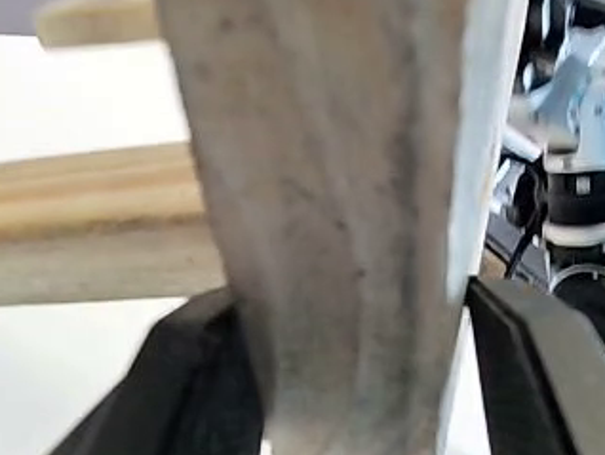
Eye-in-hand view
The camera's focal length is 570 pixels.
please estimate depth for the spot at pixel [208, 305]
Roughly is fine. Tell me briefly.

From the lens, the spot at pixel [208, 305] is about 8 centimetres away.

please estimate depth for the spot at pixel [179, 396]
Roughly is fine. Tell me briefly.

Seen from the camera, the spot at pixel [179, 396] lies at a depth of 7 centimetres.

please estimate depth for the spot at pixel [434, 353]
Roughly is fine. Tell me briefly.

The spot at pixel [434, 353] appears at a camera distance of 8 centimetres.

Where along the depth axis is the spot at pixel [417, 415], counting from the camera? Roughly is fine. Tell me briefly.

The depth of the spot at pixel [417, 415] is 9 centimetres.

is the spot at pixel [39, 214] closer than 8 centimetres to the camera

No.

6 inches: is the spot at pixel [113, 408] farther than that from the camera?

No.

